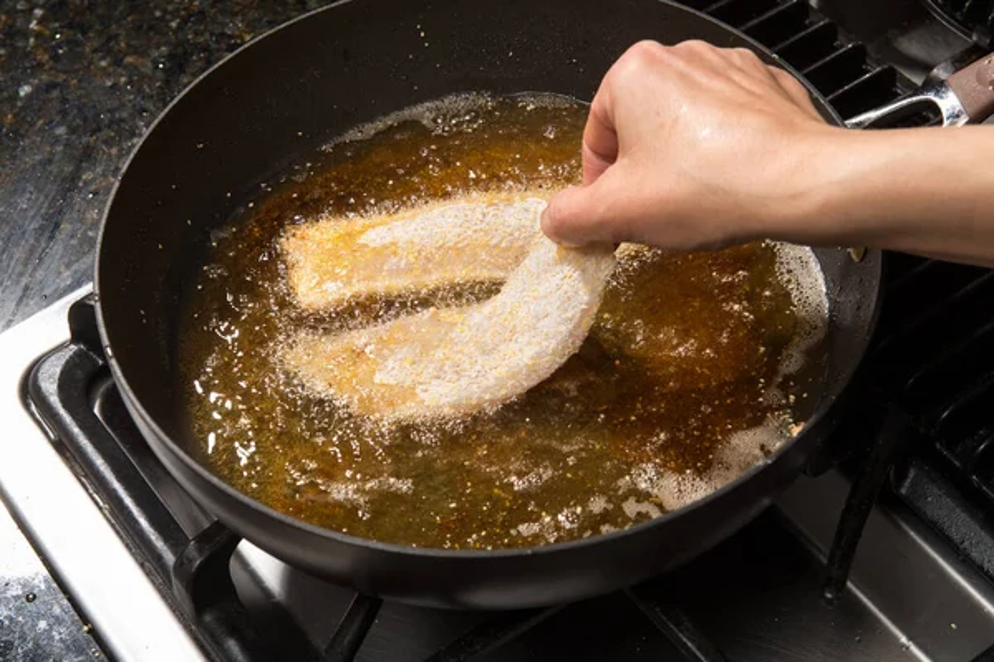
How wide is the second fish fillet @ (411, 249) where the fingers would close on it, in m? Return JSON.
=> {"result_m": 0.031}
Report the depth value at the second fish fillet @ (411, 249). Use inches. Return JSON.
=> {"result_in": 24.8}
